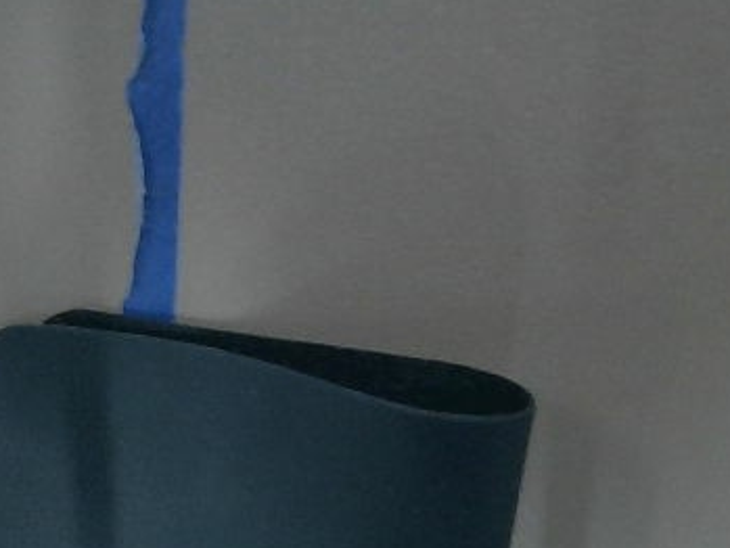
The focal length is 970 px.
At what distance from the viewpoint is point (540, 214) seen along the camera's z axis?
0.17m

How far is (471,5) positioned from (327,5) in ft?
0.08

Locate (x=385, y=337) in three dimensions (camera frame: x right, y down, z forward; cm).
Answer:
(0.4, 1.2, 17.5)

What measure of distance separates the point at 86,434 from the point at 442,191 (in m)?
0.08

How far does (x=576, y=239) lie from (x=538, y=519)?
0.173ft

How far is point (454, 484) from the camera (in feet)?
0.55

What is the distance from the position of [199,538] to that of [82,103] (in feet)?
0.27

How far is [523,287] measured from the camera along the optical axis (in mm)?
172

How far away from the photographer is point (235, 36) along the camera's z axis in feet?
0.54

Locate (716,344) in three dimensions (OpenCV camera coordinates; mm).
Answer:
(60, 12, 173)

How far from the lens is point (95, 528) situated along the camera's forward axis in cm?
17.7

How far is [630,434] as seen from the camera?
177 millimetres

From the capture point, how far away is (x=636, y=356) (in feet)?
0.57

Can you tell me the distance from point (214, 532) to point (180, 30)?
0.294 ft

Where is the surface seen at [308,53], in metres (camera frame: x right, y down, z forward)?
(-0.010, -0.037, 0.166)

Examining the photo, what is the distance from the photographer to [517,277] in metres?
0.17

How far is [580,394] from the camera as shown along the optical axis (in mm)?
176

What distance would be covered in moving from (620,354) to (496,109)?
4.8cm
